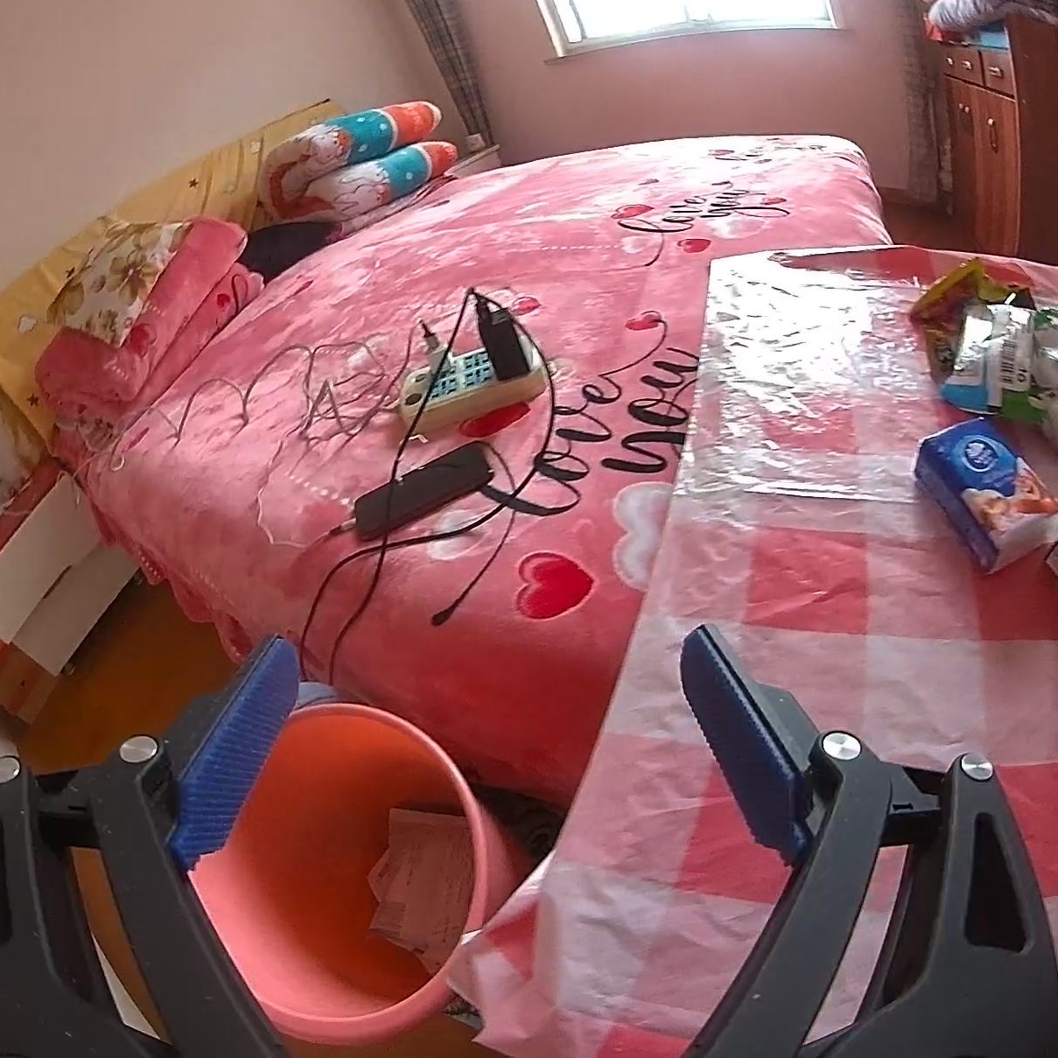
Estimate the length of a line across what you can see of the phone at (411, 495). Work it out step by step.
Physical size ≈ 13.9 cm
Endpoints: (355, 524), (485, 459)
Size in pixels = sqrt((485 - 355)^2 + (524 - 459)^2) = 145 px
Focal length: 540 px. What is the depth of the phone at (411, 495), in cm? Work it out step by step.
Distance from the camera = focal length * physical size / size in pixels = 540 * 13.9 / 145 = 51.8 cm
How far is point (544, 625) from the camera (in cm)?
33.6
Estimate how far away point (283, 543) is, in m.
0.530
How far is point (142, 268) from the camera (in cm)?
109.3
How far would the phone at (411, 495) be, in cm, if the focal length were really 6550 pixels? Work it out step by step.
Distance from the camera = focal length * physical size / size in pixels = 6550 * 13.9 / 145 = 627.9 cm
